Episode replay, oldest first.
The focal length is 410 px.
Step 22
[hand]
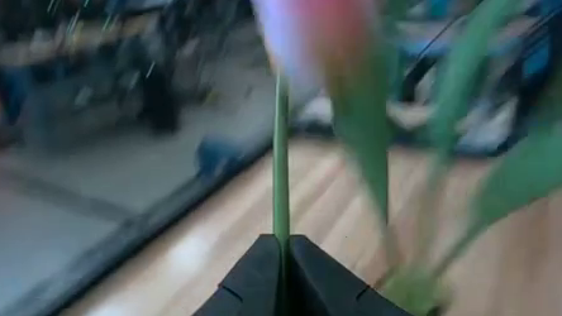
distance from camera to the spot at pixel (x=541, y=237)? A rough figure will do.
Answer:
43 cm.
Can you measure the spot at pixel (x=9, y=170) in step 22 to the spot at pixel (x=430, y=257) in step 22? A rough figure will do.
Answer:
350 cm.
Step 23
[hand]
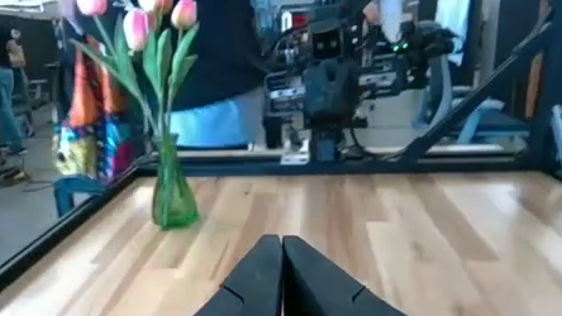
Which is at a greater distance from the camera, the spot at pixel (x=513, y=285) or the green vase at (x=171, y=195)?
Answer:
The green vase at (x=171, y=195).
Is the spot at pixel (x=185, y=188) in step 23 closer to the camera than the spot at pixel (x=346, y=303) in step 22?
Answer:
Nope.
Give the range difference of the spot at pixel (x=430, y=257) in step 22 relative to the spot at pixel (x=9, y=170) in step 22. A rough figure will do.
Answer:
-264 cm.
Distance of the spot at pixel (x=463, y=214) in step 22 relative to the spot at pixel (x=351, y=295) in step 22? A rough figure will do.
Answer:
45 cm.
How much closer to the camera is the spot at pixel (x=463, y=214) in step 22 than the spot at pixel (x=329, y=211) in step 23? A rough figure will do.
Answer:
12 cm.
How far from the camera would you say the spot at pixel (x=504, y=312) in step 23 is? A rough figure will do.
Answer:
37 cm.
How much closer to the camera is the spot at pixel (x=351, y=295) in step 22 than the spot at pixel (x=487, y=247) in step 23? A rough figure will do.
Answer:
42 cm.
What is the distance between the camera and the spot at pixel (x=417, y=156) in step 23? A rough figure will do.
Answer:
76 cm.
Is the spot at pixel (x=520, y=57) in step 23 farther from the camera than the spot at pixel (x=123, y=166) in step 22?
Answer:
Nope.
